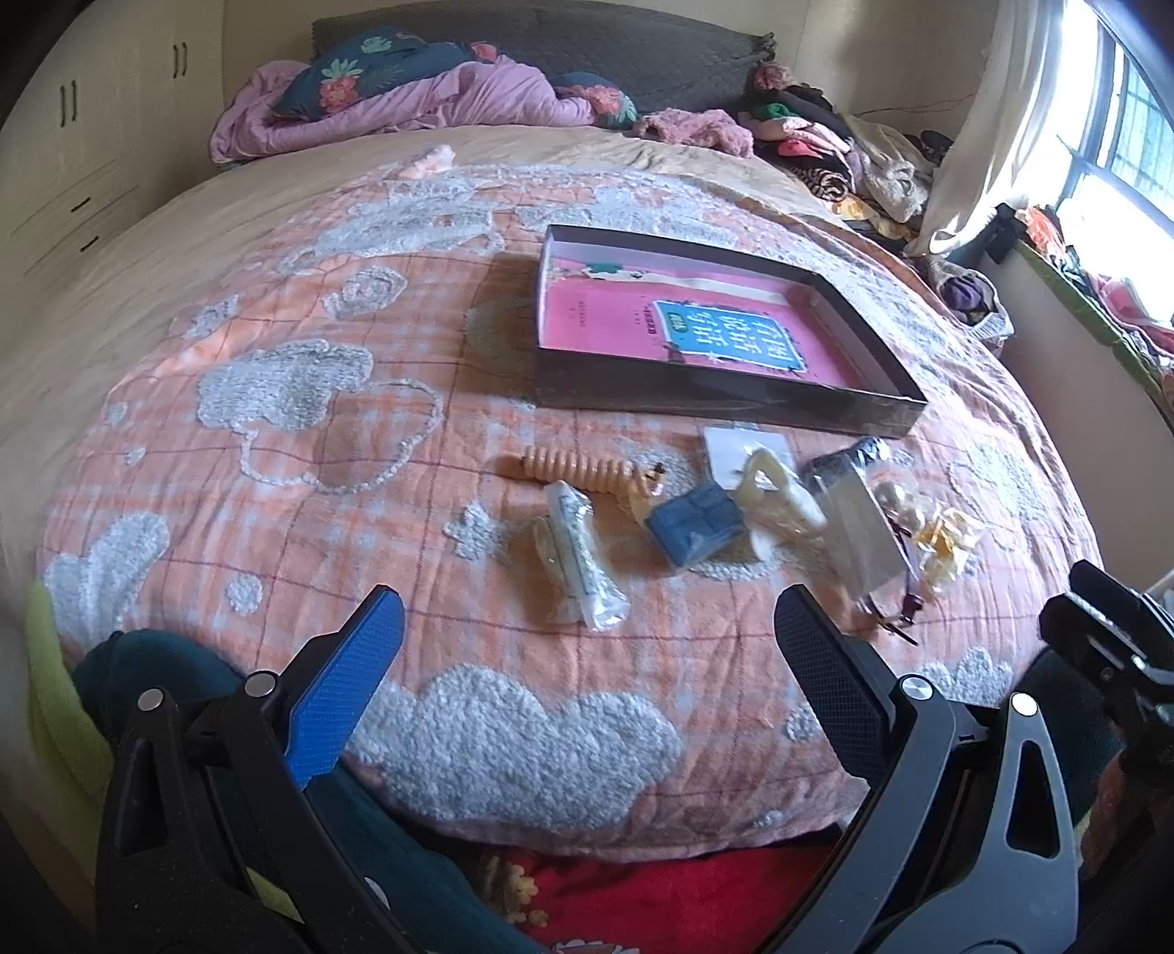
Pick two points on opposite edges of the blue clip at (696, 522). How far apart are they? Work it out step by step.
Real size ~ 3.4 cm
Opposite edges: (678, 495), (716, 553)
Size in pixels = sqrt((716 - 678)**2 + (553 - 495)**2) = 69 px
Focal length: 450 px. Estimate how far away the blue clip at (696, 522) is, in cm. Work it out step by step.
Depth = focal length * real size / size in pixels = 450 * 3.4 / 69 = 22.2 cm
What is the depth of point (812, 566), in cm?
23.0
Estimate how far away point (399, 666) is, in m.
0.172
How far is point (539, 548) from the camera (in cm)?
20.5
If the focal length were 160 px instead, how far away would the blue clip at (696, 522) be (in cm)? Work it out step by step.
Depth = focal length * real size / size in pixels = 160 * 3.4 / 69 = 7.9 cm
